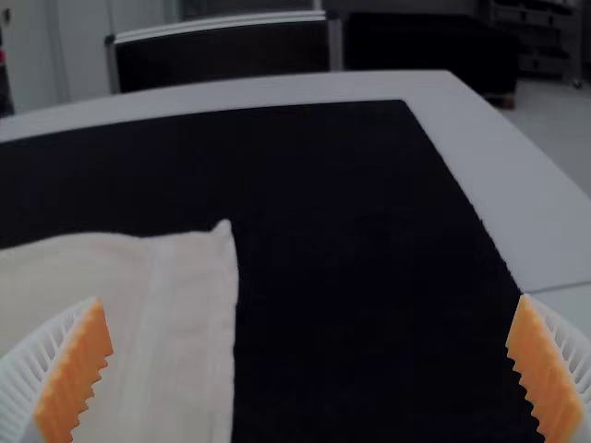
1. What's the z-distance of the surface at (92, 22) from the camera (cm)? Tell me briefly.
277.3 cm, roughly.
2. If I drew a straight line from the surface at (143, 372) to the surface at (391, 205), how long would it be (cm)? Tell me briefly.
They're about 24.9 cm apart.
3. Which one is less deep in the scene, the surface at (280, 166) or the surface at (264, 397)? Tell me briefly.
The surface at (264, 397), by the look of it.
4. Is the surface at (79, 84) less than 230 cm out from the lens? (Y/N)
N
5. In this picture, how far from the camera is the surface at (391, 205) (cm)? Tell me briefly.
42.8 cm or so.
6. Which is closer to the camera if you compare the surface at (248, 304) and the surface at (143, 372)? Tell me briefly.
The surface at (143, 372).
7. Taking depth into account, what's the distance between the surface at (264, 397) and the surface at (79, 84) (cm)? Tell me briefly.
~325.7 cm
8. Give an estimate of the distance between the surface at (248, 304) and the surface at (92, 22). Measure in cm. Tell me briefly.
Looks like 310.3 cm.
